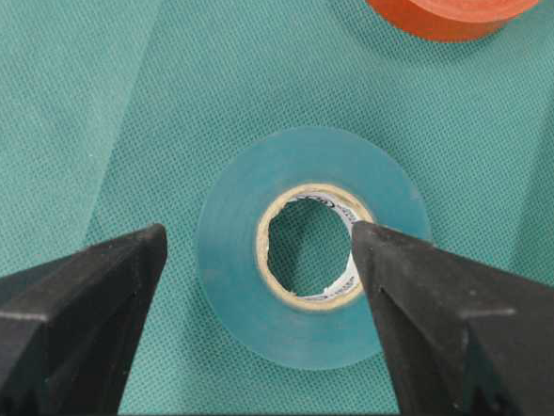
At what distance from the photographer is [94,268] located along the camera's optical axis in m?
0.11

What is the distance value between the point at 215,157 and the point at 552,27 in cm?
13.0

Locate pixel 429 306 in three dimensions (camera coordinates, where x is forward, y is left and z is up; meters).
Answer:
(0.103, -0.026, -0.017)

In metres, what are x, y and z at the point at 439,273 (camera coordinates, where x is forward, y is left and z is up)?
(0.108, -0.029, -0.012)

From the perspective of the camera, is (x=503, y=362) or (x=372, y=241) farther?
(x=372, y=241)

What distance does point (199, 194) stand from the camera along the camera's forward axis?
0.638 feet

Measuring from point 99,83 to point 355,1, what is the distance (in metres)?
0.09

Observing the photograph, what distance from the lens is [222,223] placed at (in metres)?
0.18

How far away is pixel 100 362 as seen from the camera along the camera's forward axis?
12.2 cm

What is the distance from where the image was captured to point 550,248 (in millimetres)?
214

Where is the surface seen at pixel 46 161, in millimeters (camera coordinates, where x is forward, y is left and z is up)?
(186, 71, 14)

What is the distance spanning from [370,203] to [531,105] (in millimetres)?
77

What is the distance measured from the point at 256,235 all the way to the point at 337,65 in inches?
2.67

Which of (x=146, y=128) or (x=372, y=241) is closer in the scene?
(x=372, y=241)

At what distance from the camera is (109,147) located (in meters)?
0.19

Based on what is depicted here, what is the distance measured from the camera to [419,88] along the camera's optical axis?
210mm

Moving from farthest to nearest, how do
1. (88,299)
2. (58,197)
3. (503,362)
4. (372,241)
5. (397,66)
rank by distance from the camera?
1. (397,66)
2. (58,197)
3. (372,241)
4. (88,299)
5. (503,362)

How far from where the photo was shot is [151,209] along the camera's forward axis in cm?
19.1

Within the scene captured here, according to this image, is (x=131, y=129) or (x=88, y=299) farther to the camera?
(x=131, y=129)

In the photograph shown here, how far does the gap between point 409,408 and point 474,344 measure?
3.8 centimetres

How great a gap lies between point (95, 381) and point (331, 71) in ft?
0.43

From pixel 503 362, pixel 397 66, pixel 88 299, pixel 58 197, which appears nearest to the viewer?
pixel 503 362

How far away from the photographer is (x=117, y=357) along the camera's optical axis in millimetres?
123
